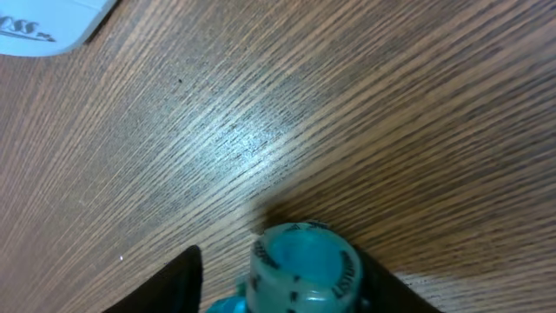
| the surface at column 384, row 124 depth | 3.2 inches |
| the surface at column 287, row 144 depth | 3.7 inches |
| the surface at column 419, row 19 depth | 2.7 inches |
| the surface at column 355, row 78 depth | 3.1 inches |
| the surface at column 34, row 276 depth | 8.2 inches |
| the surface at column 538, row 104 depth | 2.6 inches |
